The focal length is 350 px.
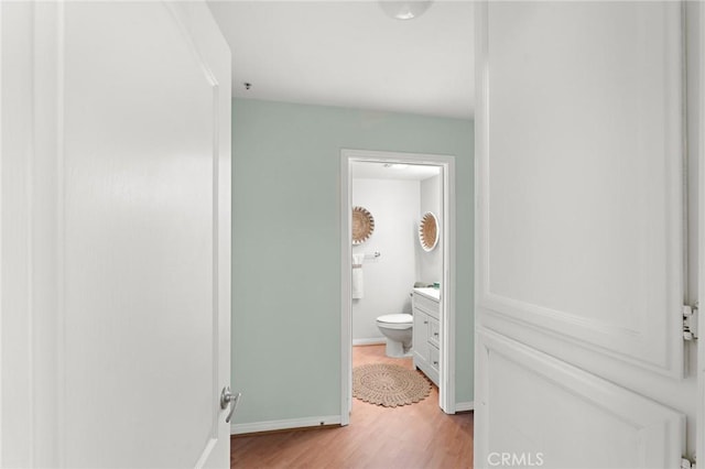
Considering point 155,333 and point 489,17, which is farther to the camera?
point 489,17

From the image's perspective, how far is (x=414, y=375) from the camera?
144 inches

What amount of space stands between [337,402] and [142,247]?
254 centimetres

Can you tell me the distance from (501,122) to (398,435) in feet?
7.76

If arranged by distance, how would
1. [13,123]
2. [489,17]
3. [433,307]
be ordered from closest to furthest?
[13,123]
[489,17]
[433,307]

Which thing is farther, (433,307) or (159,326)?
(433,307)

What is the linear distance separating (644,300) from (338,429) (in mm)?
2541

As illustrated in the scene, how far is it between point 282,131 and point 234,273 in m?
1.14

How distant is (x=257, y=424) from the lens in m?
2.59

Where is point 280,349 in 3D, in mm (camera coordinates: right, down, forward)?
(-554, 884, 2666)

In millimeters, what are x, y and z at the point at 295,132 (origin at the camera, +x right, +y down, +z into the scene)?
(-441, -792, 2697)

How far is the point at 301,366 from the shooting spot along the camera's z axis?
106 inches

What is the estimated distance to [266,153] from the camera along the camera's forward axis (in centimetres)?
264

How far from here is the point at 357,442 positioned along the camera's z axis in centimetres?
247

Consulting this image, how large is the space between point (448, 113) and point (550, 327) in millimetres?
2427

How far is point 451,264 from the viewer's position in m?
2.94

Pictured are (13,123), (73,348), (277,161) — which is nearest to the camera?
(13,123)

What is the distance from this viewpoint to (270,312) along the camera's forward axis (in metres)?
2.65

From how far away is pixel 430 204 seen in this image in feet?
15.8

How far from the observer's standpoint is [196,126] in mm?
792

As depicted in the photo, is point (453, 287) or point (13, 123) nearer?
point (13, 123)

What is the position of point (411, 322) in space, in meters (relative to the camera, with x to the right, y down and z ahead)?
(0.72, 1.06, 4.22)

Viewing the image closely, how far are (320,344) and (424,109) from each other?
2.05 m
